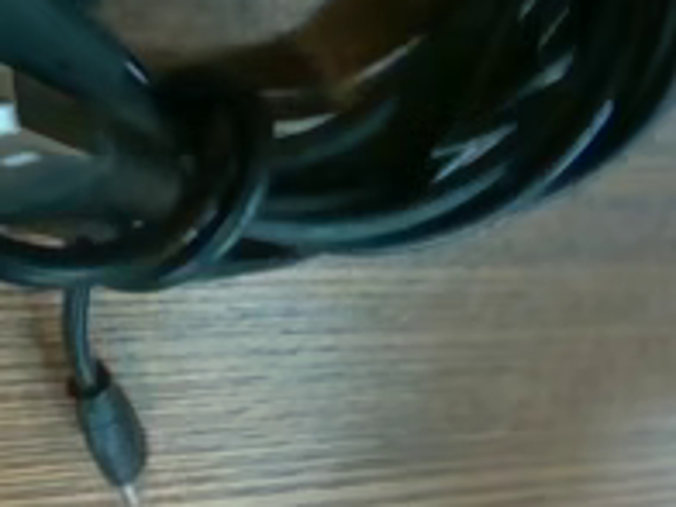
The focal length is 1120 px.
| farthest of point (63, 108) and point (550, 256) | point (550, 256) |
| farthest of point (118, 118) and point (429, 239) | point (429, 239) |
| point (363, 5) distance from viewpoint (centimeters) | 15.1 |
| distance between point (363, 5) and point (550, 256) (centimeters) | 6.3 |
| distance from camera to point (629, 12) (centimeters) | 13.8 |
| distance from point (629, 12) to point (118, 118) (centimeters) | 7.5 |
